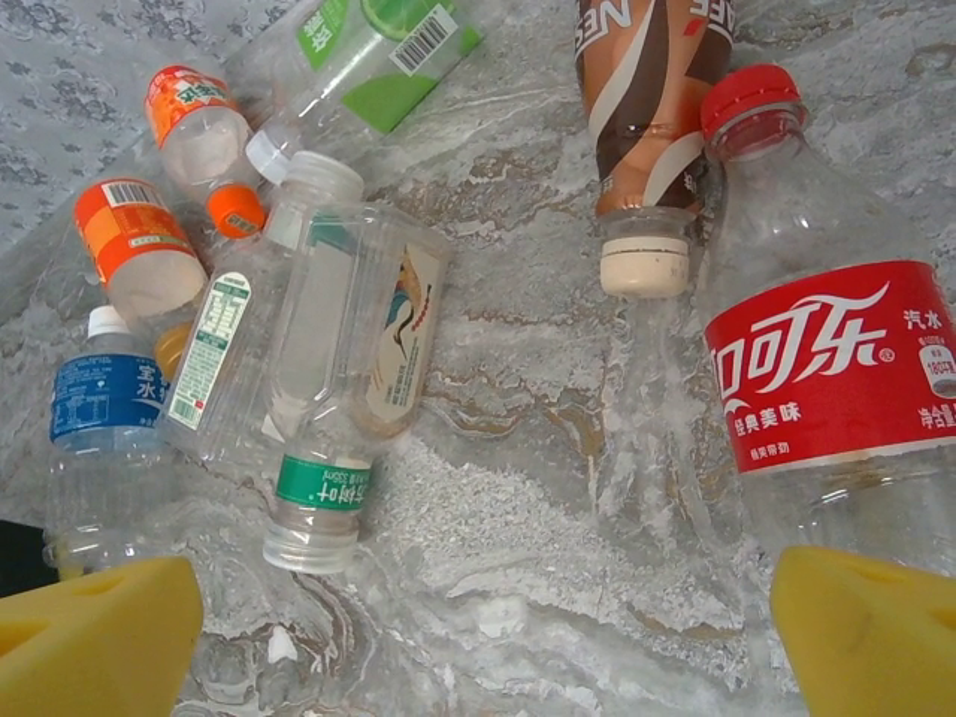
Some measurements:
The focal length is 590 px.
**Question:** Suppose two grippers wait at opposite side edges of the image. Which one, left or right, has the longer reach to the red-labelled cola bottle at (837, 359)?
**Answer:** left

**Question:** In the camera image, the brown-labelled bottle at (657, 90) is absent from which side of the red-labelled cola bottle at (837, 359): right or left?
**Answer:** right

